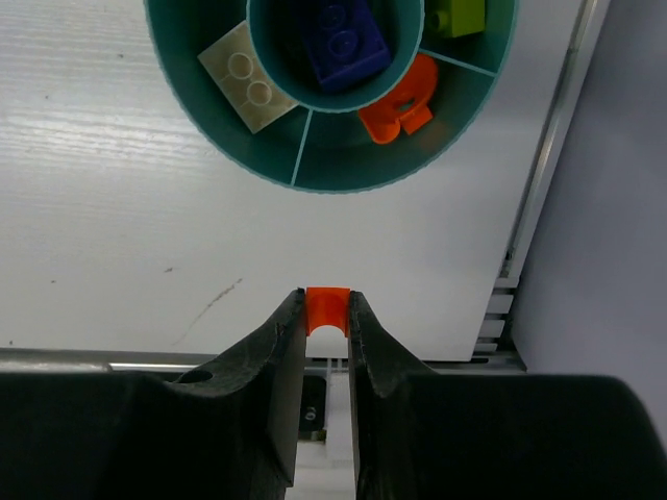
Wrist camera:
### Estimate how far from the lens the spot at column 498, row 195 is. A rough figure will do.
Looks like 31 centimetres.

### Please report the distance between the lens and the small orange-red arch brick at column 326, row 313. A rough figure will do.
Maybe 14 centimetres.

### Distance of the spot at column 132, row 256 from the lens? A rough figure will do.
32 centimetres from the camera.

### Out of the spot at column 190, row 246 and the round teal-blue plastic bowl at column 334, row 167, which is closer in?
That would be the round teal-blue plastic bowl at column 334, row 167.

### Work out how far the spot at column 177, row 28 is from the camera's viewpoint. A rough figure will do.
It's roughly 18 centimetres from the lens.

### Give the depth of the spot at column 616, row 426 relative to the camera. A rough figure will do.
About 3 centimetres.

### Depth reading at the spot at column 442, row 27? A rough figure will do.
I'd say 19 centimetres.

